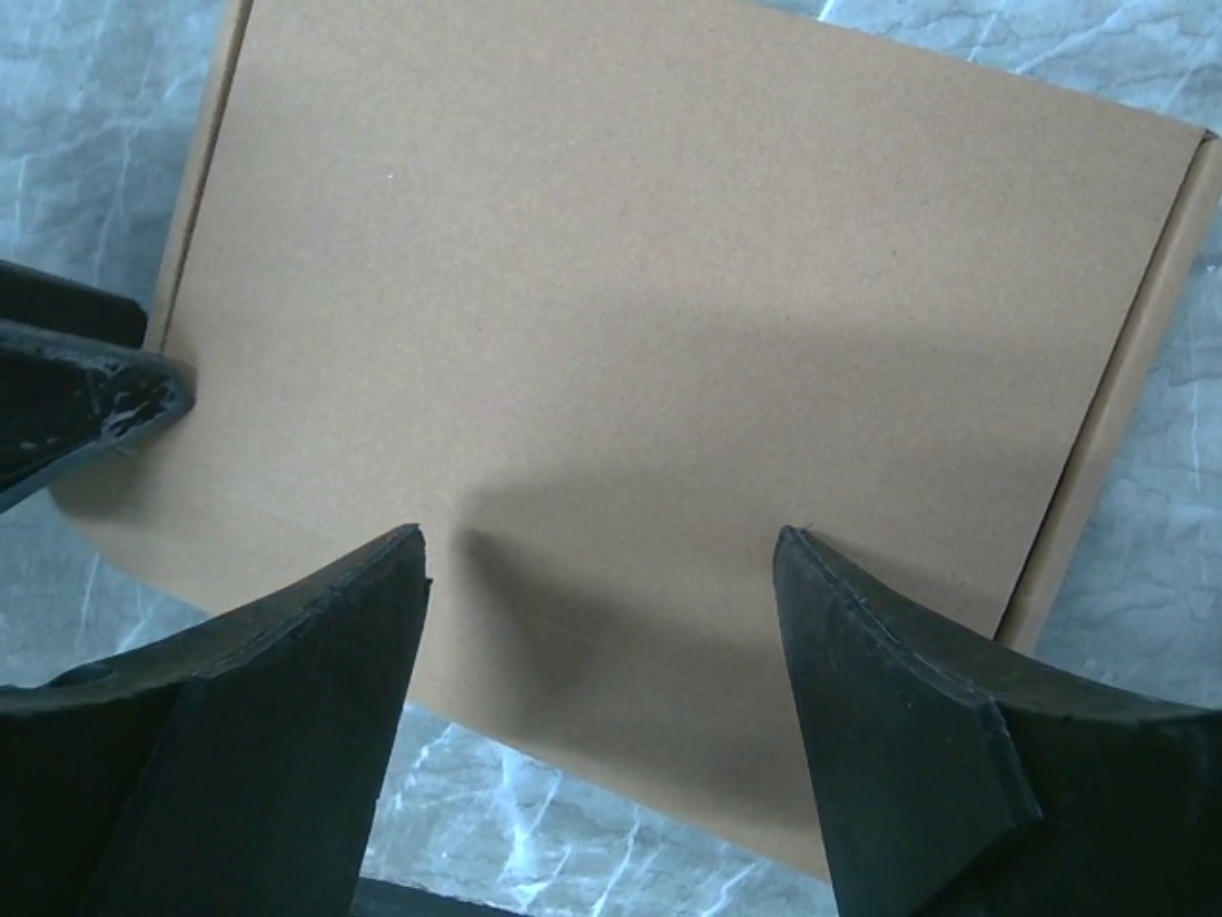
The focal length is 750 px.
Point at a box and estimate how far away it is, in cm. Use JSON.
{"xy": [600, 291], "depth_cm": 15.1}
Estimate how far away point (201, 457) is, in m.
0.174
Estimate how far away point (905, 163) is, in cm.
14.1
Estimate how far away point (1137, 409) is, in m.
0.166
